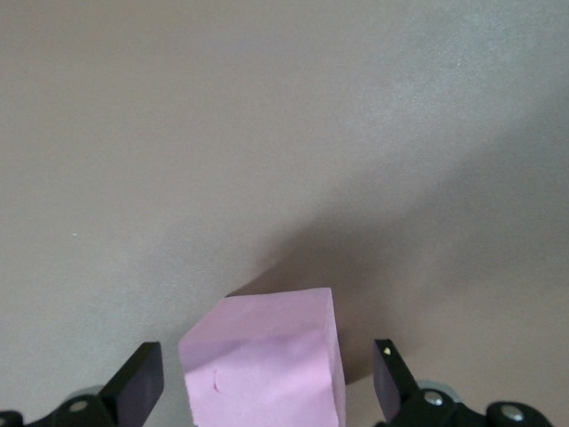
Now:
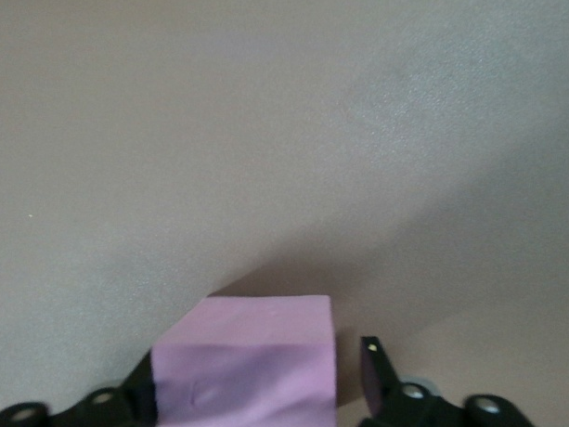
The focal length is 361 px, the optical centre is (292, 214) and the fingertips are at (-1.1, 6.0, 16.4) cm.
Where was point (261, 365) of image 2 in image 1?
[268, 356]
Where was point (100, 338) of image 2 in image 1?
[140, 334]
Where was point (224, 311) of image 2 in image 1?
[238, 309]
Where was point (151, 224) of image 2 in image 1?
[175, 234]
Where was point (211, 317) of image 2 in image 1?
[226, 316]
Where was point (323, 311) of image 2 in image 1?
[323, 303]
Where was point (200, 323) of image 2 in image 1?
[217, 321]
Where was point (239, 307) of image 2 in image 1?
[252, 304]
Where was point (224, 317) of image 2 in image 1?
[237, 315]
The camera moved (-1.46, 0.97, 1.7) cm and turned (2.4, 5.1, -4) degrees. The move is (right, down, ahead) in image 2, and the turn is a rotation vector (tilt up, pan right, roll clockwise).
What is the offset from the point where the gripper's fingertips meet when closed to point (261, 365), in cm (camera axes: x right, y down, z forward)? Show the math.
In image 1: (268, 356)
Lens distortion: small
Corrected for the turn = (268, 356) rotated by (-2.4, -5.1, 4) degrees = (224, 372)
Shift in x = 224 - 261 = -37 px
Pixels from centre = 224 - 292 = -68 px
Depth = (focal length × move right - pixels from centre × move ahead) / shift = (361 × (-1.46) - (-68) × 1.7) / (-37) = (-527.06 - (-115.6)) / (-37) = -411.46 / (-37) = 11.1 cm
Right of the camera = (x - centre x) × depth / focal length = (261 - 292) × 11.1 / 361 = -1.0 cm
Down from the camera = (y - centre y) × depth / focal length = (365 - 214) × 11.1 / 361 = 4.6 cm
From the fingertips = (right, down, depth) - fingertips = (-1.0, 4.6, 11.1) - (-1.1, 6.0, 16.4) = (0.1, -1.4, -5.3) cm
Between the fingers? no
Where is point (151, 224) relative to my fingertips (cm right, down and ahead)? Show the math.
In image 1: (175, 234)
Lens distortion: small
Corrected for the turn = (175, 234) rotated by (-2.4, -5.1, 4) degrees = (136, 240)
Shift in y = 240 - 224 = 16 px
Pixels from centre = 240 - 214 = 26 px
Depth = (focal length × move down - pixels from centre × move ahead) / shift = (361 × 0.97 - 26 × 1.7) / 16 = (350.17 - 44.2) / 16 = 305.97 / 16 = 19.1 cm
Right of the camera = (x - centre x) × depth / focal length = (151 - 292) × 19.1 / 361 = -7.5 cm
Down from the camera = (y - centre y) × depth / focal length = (224 - 214) × 19.1 / 361 = 0.5 cm
From the fingertips = (right, down, depth) - fingertips = (-7.5, 0.5, 19.1) - (-1.1, 6.0, 16.4) = (-6.4, -5.5, 2.7) cm
Between the fingers? no
